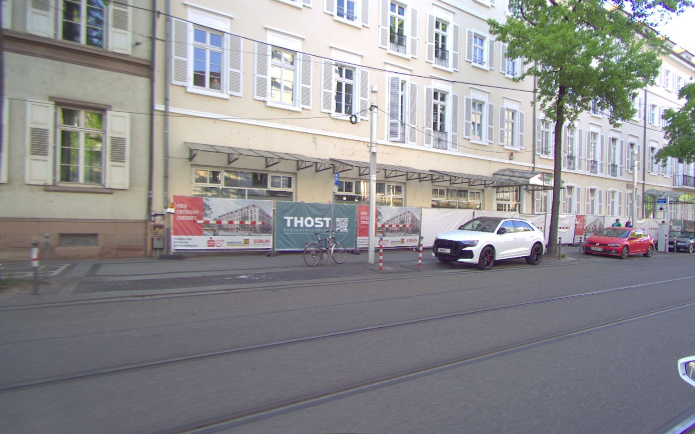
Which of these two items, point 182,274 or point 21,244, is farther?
point 21,244

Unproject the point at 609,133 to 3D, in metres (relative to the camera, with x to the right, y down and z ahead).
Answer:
(19.90, -6.37, 27.32)

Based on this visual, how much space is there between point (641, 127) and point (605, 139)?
6345 millimetres

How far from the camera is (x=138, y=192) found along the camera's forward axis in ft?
38.2

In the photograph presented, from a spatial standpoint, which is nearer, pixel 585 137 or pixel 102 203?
pixel 102 203

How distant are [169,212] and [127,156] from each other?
2132mm

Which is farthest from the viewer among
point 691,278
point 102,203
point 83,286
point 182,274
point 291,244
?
point 291,244

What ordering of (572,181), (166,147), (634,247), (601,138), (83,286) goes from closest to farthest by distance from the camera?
(83,286) → (166,147) → (634,247) → (572,181) → (601,138)

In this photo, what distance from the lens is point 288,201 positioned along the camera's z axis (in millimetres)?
13705

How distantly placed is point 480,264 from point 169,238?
10.3 meters

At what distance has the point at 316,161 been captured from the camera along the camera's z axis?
1483cm

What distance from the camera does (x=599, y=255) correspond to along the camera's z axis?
1654cm

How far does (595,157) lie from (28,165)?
31.8 meters

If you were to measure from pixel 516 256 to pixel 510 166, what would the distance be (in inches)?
317

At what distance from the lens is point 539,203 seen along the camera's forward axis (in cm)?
2317

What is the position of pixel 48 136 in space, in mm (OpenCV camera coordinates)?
(-8823, -2345, 10415)

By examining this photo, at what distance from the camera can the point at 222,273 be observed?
9.20 metres

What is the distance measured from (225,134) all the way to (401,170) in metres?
8.17

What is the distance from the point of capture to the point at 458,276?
31.2 ft

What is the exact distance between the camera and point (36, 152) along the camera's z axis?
10281 mm

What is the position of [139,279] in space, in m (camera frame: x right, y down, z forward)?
(-4.78, 1.31, 8.08)

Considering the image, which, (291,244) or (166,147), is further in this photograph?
(291,244)

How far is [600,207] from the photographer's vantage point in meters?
26.8
